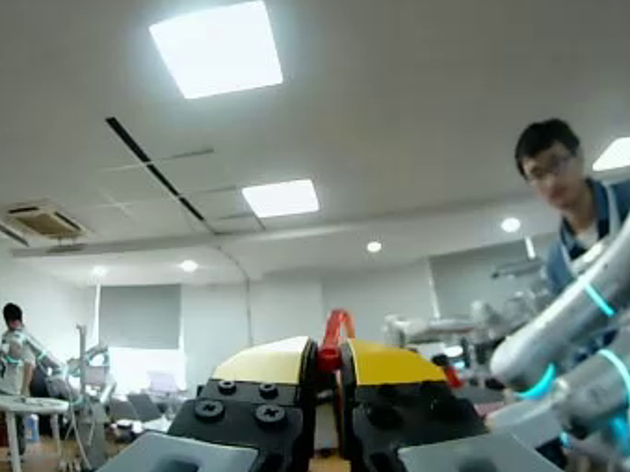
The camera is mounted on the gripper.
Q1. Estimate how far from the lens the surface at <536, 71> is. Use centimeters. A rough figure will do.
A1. 213 cm

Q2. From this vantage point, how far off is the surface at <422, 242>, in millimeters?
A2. 4879 mm

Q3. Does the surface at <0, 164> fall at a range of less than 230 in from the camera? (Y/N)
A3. Y

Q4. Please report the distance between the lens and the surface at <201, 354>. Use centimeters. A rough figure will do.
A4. 532 cm

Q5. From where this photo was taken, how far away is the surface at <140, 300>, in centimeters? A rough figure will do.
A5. 572 cm

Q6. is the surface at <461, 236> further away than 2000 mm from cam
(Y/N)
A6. Y

